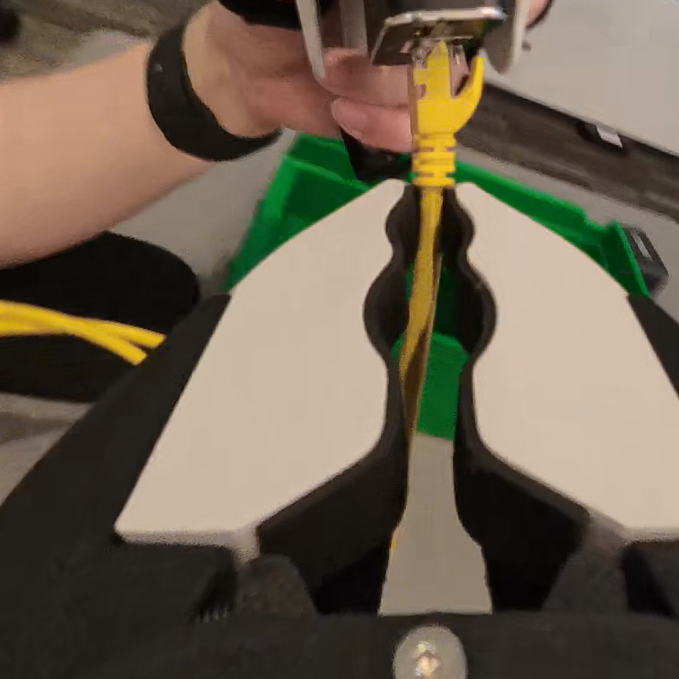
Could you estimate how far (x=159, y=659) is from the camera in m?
0.06

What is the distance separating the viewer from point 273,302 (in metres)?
0.10

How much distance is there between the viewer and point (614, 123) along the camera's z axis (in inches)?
116.77

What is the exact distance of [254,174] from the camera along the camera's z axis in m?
0.58

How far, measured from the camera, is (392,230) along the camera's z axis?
0.11 meters

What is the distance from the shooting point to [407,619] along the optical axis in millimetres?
58

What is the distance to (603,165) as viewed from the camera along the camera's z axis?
274.1 centimetres

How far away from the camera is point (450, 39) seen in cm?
10.6
